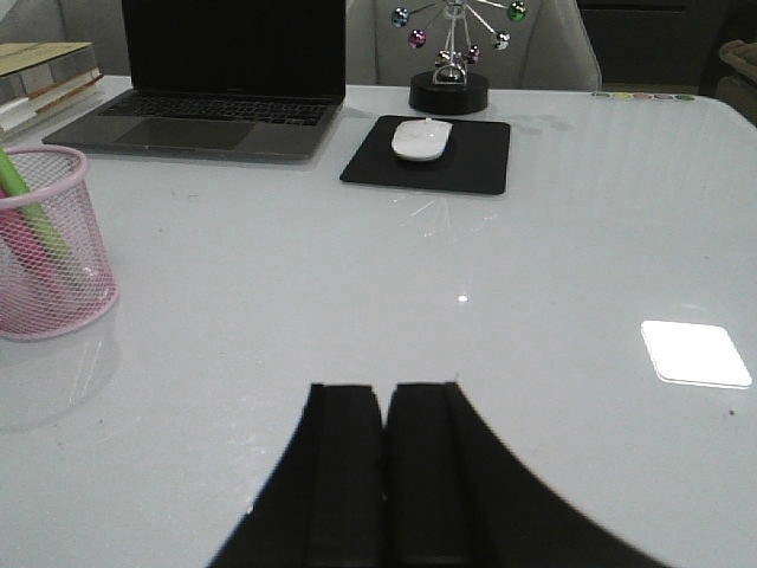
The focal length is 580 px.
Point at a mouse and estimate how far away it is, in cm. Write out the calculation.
Position in the image: (419, 141)
Edges: (393, 139), (447, 139)
Apparent span = 447 − 393 = 54 px
Physical span ≈ 5.8 cm
Depth = focal length × physical span ÷ apparent span = 580 × 5.8 ÷ 54 = 62.3 cm
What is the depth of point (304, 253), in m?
0.466
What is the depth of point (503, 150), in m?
0.644
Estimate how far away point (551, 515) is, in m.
0.076
